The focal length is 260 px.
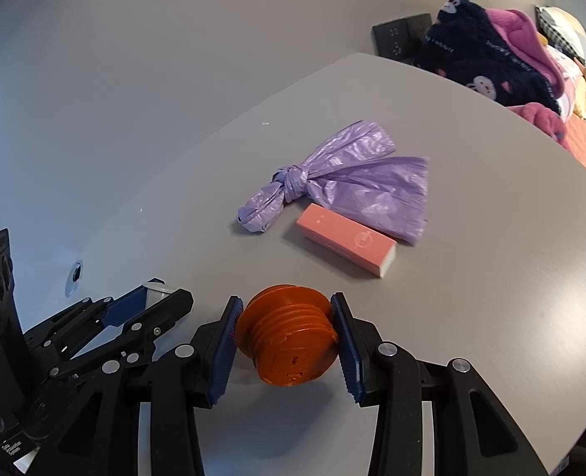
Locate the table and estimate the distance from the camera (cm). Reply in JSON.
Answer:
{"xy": [493, 291], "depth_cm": 12.1}

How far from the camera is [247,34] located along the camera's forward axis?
0.808 ft

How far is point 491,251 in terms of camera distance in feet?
0.435

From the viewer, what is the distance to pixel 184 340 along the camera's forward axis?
17.7cm

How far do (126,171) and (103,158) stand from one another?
41 mm

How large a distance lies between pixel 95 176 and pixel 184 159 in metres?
0.135

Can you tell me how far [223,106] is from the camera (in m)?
0.305

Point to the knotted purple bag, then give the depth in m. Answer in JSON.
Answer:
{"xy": [340, 183], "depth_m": 0.188}

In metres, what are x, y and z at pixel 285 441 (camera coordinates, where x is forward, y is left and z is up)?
(0.119, 0.004, -0.124)

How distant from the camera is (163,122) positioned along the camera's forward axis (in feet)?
0.908

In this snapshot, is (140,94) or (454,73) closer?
(140,94)

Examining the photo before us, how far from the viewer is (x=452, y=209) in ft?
0.517

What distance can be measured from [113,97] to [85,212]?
0.175 metres

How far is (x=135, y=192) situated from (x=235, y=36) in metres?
0.258

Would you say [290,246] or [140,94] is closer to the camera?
[290,246]

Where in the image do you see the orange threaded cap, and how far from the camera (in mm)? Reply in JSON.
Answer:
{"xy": [288, 334], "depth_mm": 84}

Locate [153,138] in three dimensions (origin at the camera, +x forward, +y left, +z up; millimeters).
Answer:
(284, 184, 132)

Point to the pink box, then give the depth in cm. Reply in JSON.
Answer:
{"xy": [346, 240], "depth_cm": 15.4}

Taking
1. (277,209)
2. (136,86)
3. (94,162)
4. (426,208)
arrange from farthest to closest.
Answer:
(94,162) > (136,86) > (277,209) > (426,208)

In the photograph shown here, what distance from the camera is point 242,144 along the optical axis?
0.282 meters

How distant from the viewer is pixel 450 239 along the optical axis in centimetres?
14.9
